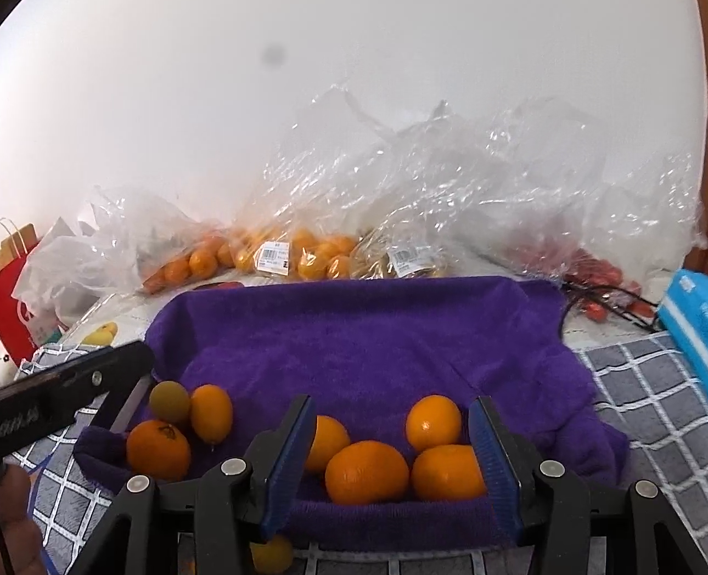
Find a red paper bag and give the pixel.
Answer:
(8, 283)

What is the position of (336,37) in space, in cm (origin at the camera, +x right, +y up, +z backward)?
(-3.3, 31.9, -34.5)

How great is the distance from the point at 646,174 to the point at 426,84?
0.978 feet

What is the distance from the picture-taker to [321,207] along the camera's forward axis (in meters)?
0.386

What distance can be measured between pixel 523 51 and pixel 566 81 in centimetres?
6.8

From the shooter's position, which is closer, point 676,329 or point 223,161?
point 676,329

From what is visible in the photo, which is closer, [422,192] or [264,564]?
[264,564]

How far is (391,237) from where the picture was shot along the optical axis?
1.110 feet

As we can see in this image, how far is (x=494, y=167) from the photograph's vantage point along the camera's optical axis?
0.269 meters

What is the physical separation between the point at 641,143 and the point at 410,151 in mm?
341

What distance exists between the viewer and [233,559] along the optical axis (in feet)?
0.145

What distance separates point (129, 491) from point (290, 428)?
2.02 inches

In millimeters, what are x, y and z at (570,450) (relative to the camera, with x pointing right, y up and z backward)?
(121, -91, -145)

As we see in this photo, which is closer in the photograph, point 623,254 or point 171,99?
point 623,254

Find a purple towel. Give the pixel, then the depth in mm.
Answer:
(365,338), 279 mm

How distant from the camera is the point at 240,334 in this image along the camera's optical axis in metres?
0.300

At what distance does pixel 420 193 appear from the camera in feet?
1.088

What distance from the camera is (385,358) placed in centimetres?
25.5

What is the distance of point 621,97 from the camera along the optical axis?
0.968ft
